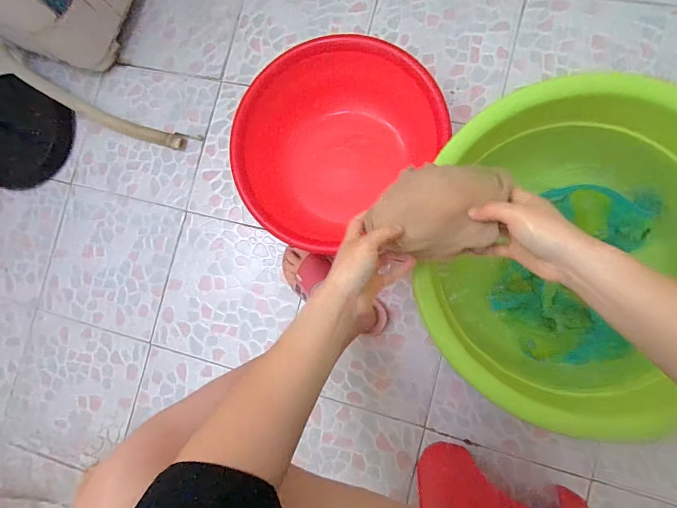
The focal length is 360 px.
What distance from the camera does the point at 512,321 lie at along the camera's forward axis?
0.573 metres

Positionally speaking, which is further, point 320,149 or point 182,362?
point 182,362

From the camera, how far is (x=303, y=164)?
684 millimetres

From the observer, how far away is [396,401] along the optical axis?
682 millimetres

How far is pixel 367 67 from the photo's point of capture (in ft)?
2.052

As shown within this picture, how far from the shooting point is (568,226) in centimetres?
32.9

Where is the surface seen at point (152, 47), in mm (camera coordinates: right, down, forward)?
(-411, -458, 837)

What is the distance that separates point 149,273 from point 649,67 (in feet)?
3.539

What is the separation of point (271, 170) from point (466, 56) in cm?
45.7

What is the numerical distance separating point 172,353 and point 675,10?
1181mm

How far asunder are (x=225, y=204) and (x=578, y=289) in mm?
670

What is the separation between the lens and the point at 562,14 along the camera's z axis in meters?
0.699

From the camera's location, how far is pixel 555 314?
54.5 centimetres

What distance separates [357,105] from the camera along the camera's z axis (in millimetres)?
669

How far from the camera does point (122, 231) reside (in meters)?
0.821

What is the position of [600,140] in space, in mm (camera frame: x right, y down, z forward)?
(406, -175, 545)

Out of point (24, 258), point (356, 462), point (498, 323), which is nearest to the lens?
point (498, 323)

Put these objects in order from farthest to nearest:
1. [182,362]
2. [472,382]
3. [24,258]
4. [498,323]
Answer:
[24,258] > [182,362] > [498,323] > [472,382]

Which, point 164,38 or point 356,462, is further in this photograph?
point 164,38

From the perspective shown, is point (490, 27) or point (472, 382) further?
point (490, 27)

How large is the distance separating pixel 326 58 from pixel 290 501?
643 mm

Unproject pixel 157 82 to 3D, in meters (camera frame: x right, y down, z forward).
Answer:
(-0.403, -0.383, 0.841)

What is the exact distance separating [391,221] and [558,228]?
0.177 metres
